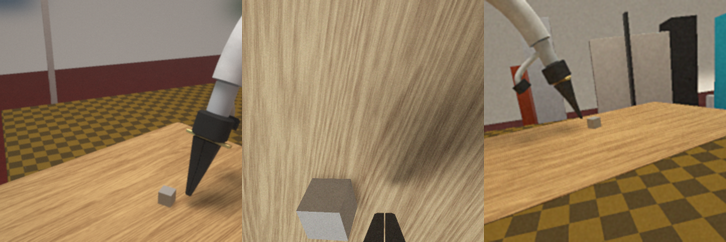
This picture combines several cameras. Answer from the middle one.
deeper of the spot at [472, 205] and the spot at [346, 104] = the spot at [472, 205]
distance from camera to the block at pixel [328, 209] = 6in
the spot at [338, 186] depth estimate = 7in
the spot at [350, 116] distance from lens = 6in
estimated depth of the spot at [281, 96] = 6in
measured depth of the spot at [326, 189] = 7in
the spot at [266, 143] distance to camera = 7in
